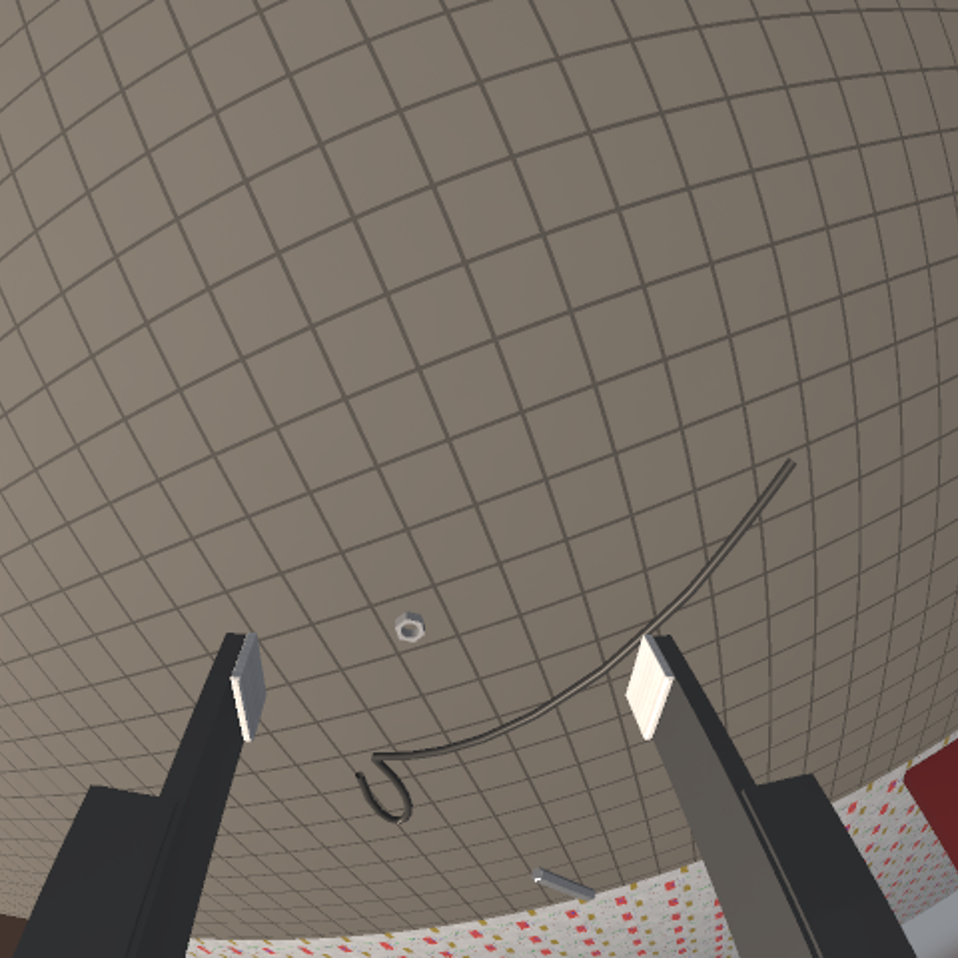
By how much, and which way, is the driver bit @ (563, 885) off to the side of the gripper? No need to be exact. right by 80 millimeters
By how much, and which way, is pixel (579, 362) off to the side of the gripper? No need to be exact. right by 43 millimeters
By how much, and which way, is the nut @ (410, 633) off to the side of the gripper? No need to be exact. left by 9 millimeters
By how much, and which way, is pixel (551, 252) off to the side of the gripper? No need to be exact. right by 33 millimeters
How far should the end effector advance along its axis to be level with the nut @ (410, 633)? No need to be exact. around 82 millimeters
